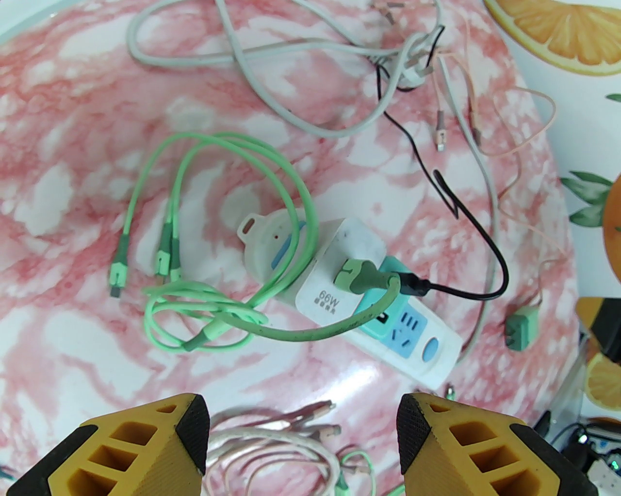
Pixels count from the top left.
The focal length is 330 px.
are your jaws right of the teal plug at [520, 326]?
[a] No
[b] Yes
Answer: a
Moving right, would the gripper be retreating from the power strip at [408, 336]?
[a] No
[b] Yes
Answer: a
